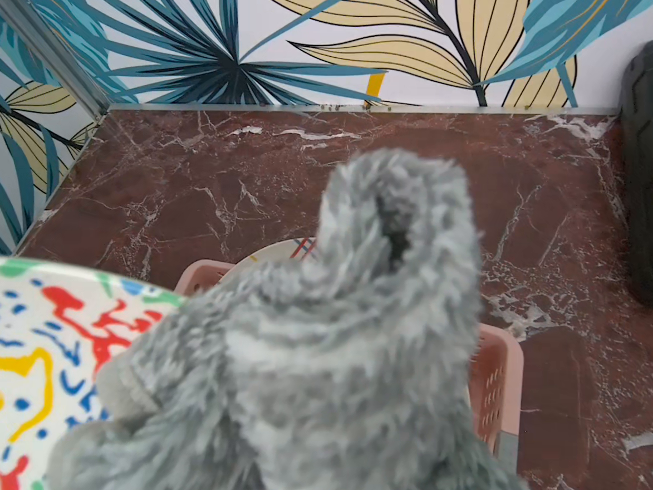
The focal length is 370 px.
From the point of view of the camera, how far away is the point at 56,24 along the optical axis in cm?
59.9

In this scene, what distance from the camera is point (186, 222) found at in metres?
0.503

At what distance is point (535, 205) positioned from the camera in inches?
16.10

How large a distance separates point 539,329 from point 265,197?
34.4 cm

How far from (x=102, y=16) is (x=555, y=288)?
0.686m

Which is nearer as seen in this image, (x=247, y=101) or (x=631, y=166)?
(x=631, y=166)

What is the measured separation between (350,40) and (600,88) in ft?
1.044

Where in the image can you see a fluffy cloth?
[330, 375]

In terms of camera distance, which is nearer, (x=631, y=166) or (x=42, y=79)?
(x=631, y=166)

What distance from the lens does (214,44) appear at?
0.553 meters

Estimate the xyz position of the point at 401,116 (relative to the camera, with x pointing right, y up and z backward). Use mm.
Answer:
(103, 164, -516)

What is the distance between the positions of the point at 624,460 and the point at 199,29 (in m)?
0.657

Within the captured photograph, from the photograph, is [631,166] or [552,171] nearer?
[631,166]

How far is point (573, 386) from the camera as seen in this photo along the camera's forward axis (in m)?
0.317

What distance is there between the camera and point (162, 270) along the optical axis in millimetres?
472

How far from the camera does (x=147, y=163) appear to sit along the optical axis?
58.0cm

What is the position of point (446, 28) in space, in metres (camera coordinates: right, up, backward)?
(0.145, 0.243, -0.454)

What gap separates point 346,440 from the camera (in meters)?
0.063
